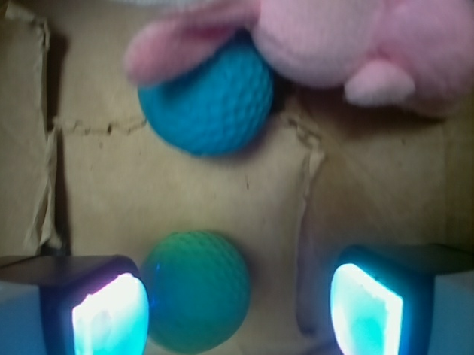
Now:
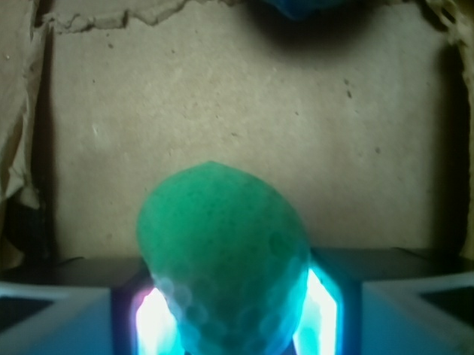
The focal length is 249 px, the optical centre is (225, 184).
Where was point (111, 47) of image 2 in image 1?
[101, 147]
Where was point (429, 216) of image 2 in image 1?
[295, 261]
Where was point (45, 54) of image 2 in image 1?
[58, 146]
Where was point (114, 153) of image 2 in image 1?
[106, 214]
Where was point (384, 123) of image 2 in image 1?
[268, 205]
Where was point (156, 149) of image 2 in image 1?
[131, 213]
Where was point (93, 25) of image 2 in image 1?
[89, 131]
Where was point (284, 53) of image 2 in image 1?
[208, 158]
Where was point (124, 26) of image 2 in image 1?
[109, 134]
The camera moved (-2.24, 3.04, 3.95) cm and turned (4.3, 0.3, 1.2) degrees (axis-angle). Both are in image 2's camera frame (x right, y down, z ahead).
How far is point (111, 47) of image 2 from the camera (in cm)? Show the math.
Same point in image 1: (101, 147)
Lens distortion: too large to triangulate
Estimated depth ~ 6.5 cm
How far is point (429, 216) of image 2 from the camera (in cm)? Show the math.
Same point in image 1: (295, 261)
Lens distortion: too large to triangulate
Estimated depth ~ 5.9 cm
